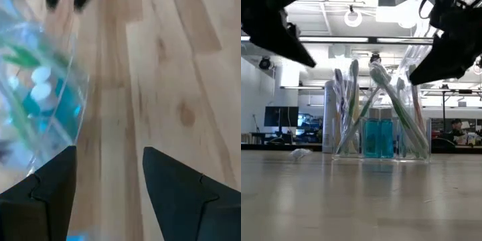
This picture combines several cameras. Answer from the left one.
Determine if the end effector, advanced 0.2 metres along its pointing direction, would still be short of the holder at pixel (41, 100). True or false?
false
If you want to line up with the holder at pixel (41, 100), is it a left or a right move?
left
